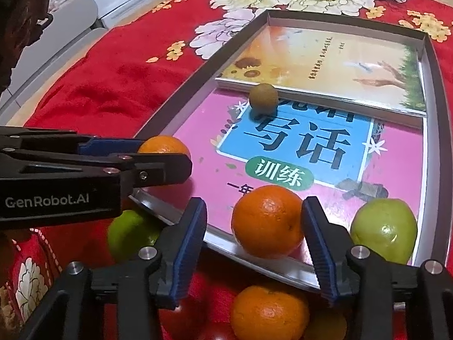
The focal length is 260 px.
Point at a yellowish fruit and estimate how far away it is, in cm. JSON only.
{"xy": [326, 329], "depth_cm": 10.0}
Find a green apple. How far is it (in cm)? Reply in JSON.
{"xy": [384, 230], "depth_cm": 10.5}
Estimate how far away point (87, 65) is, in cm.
37.5
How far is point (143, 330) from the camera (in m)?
0.043
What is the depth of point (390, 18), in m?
0.314
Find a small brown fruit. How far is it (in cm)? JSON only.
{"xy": [263, 96], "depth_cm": 21.2}
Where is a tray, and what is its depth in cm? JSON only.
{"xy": [439, 112], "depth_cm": 17.4}
